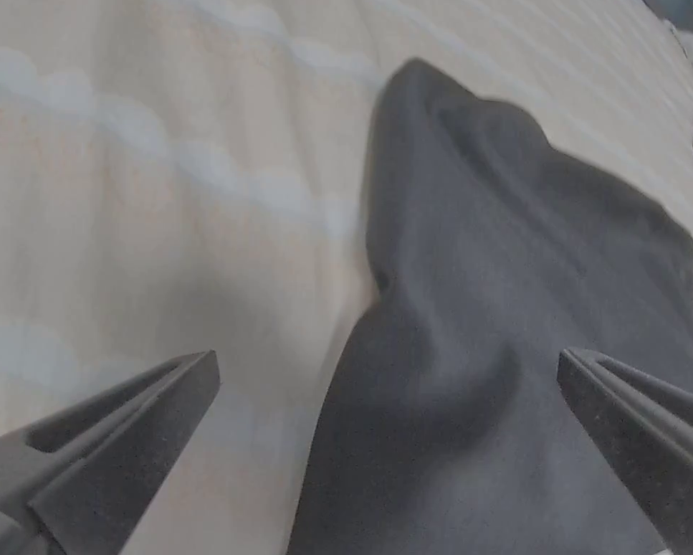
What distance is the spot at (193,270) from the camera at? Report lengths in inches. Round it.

About 4 inches

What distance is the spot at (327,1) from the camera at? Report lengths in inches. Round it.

About 6 inches

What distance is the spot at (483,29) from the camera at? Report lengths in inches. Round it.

About 9 inches

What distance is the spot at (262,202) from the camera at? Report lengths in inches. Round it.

About 5 inches

